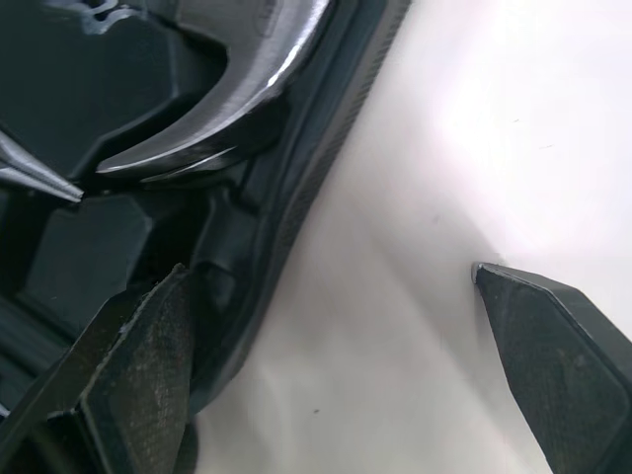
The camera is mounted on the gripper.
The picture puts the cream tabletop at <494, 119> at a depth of 10.1 centimetres.
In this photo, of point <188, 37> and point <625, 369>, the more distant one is point <188, 37>.
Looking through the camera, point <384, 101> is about 10.7 centimetres away.
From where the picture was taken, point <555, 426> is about 6.9 centimetres away.
